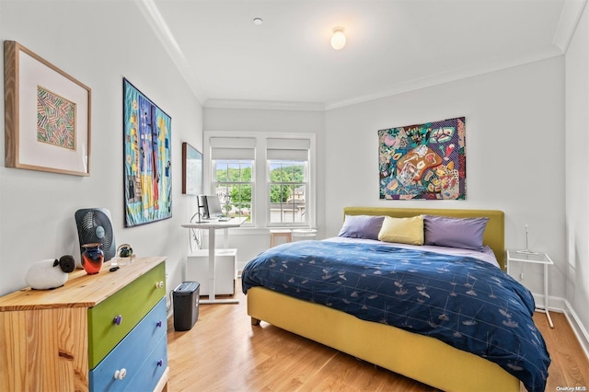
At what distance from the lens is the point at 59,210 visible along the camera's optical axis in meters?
1.34

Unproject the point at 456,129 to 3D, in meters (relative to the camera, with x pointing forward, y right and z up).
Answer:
(3.55, 2.05, 0.84)

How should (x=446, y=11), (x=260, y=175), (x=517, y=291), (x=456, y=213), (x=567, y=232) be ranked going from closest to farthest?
(x=517, y=291)
(x=446, y=11)
(x=567, y=232)
(x=456, y=213)
(x=260, y=175)

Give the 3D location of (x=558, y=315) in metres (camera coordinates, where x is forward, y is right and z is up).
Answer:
(2.83, 2.65, -1.20)

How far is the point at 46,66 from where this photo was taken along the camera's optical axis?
1.23m

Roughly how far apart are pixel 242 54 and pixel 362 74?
151 cm

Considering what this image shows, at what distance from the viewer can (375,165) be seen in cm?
423

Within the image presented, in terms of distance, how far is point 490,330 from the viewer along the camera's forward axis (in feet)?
4.95

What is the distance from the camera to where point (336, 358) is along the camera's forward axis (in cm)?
213

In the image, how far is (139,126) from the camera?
2.19 metres

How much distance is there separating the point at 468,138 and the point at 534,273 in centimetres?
167

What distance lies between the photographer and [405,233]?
3357 mm

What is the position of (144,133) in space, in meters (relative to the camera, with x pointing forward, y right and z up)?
(2.30, -1.22, 0.51)

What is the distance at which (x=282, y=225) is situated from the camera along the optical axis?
184 inches

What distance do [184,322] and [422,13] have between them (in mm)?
3405

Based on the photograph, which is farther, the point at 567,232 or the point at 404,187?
the point at 404,187

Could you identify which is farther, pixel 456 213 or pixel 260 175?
pixel 260 175

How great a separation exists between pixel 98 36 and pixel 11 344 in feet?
5.38

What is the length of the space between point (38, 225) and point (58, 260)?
0.24 meters

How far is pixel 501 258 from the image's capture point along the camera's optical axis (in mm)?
3236

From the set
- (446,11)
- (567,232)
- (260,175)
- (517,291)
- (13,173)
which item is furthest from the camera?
(260,175)

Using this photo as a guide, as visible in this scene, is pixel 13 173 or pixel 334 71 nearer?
pixel 13 173

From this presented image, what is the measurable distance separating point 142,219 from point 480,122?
379 centimetres
